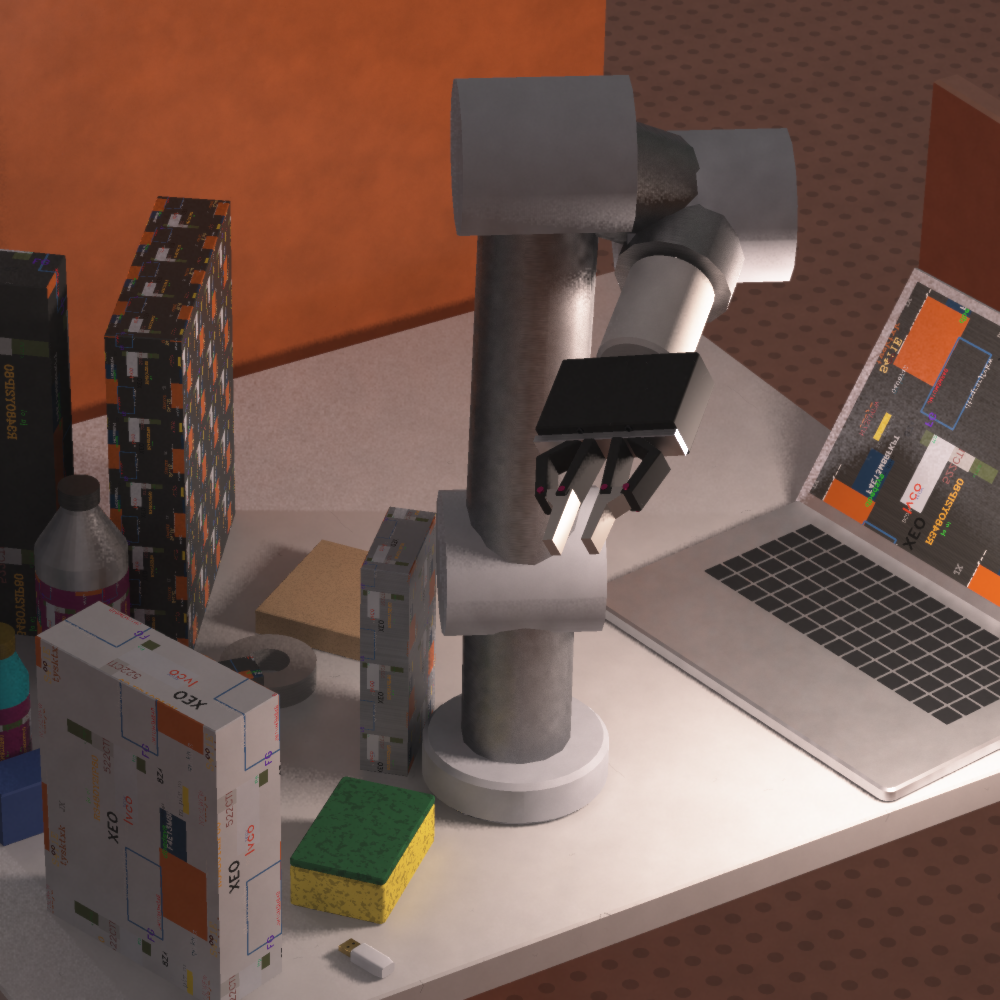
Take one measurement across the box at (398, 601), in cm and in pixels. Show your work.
Actual size ≈ 19.0 cm
Edges: (398, 508), (398, 774)
Apparent size = 774 - 508 = 266 px
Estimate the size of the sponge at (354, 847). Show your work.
Actual size ≈ 8.5 cm
Edges: (304, 836), (420, 862)
Apparent size = sqrt((420 - 304)^2 + (862 - 836)^2) = 119 px
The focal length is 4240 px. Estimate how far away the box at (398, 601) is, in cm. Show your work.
Depth = focal length * actual size / apparent size = 4240 * 19.0 / 266 = 302.9 cm
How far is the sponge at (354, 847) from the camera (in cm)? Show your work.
Depth = focal length * actual size / apparent size = 4240 * 8.5 / 119 = 302.9 cm
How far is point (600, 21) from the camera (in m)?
3.605
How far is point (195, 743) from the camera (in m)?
2.688
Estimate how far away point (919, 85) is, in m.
5.507
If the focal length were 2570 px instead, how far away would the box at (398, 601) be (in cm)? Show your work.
Depth = focal length * actual size / apparent size = 2570 * 19.0 / 266 = 183.6 cm
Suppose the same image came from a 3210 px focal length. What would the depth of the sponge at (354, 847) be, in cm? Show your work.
Depth = focal length * actual size / apparent size = 3210 * 8.5 / 119 = 229.3 cm
